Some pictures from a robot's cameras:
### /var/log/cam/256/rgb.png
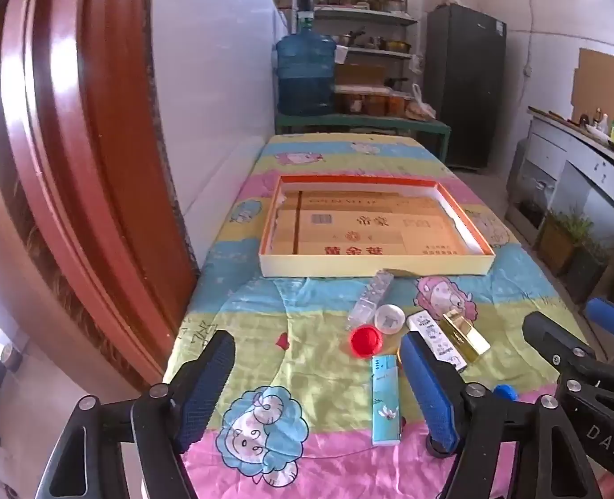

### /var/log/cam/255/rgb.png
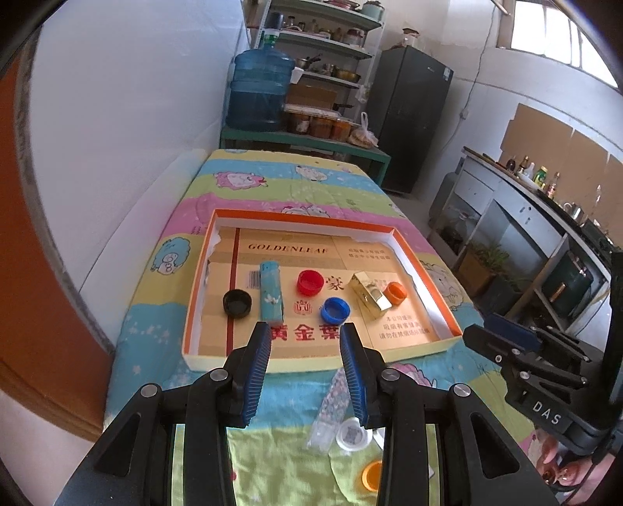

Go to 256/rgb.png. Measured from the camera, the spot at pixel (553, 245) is 39.2 in away.
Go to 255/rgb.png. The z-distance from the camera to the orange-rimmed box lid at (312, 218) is 14.3 in.
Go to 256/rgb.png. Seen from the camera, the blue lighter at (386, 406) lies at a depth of 7.4 in.
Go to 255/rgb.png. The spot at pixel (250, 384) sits 3.0 in from the camera.
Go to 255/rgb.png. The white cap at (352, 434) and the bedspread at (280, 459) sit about 2.5 in from each other.
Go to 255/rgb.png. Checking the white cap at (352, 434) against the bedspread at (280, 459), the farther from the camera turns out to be the white cap.
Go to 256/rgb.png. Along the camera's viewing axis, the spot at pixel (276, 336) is 10.1 in out.
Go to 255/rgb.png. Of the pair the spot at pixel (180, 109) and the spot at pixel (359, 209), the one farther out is the spot at pixel (359, 209).
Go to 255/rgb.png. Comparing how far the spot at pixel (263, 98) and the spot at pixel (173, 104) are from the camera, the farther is the spot at pixel (263, 98).
